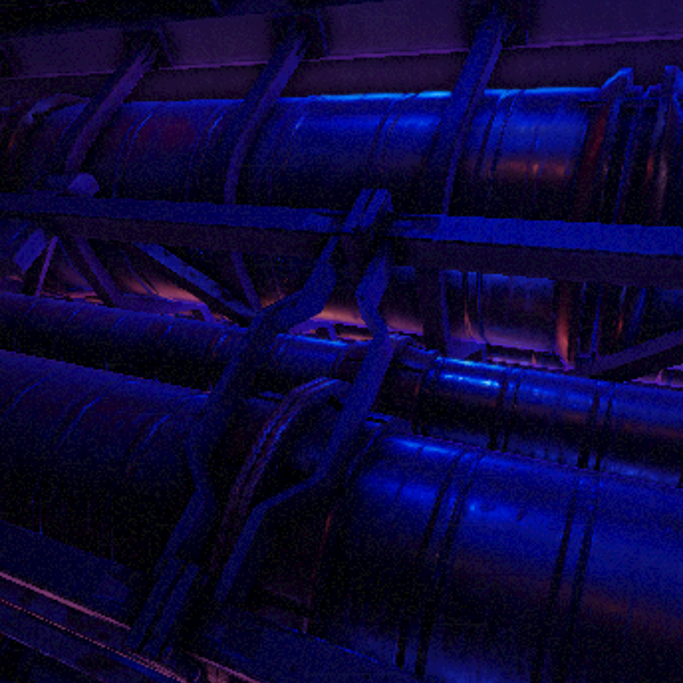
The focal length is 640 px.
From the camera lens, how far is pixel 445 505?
260 cm

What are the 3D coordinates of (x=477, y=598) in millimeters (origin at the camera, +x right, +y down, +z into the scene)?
(506, 980, 2358)

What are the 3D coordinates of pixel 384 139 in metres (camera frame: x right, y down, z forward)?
(0.26, -1.29, 4.35)

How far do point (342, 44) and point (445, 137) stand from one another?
70.6 inches

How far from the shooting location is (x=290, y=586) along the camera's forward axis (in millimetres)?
2533

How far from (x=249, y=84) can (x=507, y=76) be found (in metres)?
2.23

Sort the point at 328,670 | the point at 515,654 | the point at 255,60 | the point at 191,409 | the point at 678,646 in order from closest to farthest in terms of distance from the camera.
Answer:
1. the point at 328,670
2. the point at 678,646
3. the point at 515,654
4. the point at 191,409
5. the point at 255,60

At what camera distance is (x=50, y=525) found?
3140mm

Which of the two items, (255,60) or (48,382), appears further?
(255,60)

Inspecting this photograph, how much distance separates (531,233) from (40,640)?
3.43 metres

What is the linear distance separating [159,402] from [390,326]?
208 cm

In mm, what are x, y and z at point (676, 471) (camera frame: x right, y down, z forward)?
(1722, 696, 3392)

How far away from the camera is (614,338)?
3.94 m

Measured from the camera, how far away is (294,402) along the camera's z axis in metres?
2.95

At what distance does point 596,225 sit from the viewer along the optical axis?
309cm

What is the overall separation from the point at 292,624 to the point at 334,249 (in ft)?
6.16

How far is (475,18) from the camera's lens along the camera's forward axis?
4.70m

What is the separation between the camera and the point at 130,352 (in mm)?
4761

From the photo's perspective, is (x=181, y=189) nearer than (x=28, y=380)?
No

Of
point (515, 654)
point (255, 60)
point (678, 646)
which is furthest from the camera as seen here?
point (255, 60)

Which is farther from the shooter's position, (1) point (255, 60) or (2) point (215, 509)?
(1) point (255, 60)

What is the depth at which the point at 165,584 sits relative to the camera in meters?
2.21

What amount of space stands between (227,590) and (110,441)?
4.21ft
